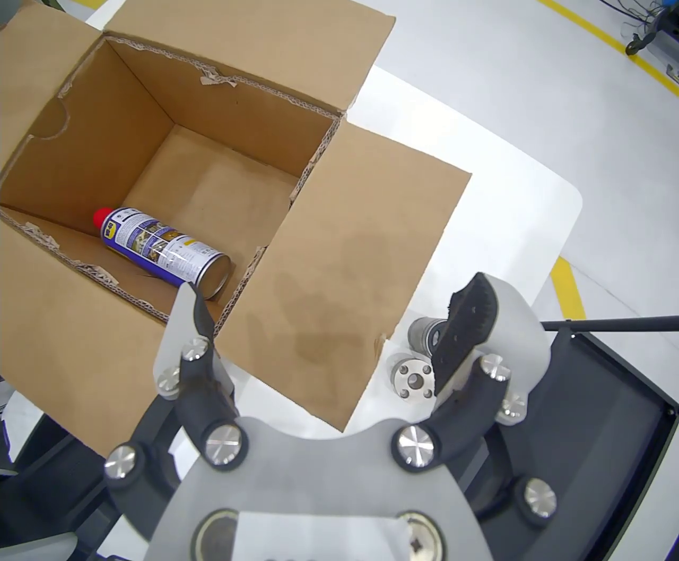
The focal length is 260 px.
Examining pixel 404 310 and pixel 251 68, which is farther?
pixel 251 68

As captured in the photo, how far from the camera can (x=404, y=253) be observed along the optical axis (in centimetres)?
19.8

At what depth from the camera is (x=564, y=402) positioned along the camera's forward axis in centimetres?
51.7

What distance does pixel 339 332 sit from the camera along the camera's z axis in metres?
0.19

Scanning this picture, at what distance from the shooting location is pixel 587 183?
103.2 cm

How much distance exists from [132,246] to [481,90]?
1514 millimetres

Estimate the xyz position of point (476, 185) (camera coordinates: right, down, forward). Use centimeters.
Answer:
(22.7, -13.3, 38.0)

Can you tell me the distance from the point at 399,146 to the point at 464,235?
21.7 cm

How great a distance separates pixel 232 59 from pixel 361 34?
127 mm

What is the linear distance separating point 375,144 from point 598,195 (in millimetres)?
1433

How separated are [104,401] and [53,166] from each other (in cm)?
28.3

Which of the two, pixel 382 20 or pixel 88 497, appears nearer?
pixel 382 20

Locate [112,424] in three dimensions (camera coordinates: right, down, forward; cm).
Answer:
(-17.5, 12.4, 19.2)

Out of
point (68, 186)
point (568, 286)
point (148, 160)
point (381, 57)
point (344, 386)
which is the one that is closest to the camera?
point (344, 386)

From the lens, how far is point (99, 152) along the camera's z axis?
1.044 feet

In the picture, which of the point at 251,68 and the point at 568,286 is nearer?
the point at 251,68

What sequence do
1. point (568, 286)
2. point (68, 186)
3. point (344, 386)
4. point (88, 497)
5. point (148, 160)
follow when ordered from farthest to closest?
point (568, 286)
point (88, 497)
point (148, 160)
point (68, 186)
point (344, 386)

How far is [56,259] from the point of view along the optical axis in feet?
0.69

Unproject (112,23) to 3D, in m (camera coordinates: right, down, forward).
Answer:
(-0.244, -0.280, 0.251)

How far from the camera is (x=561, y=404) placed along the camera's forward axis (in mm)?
517

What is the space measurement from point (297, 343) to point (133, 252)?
258 millimetres

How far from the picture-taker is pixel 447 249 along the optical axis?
1.207 ft

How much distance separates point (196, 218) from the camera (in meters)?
0.38
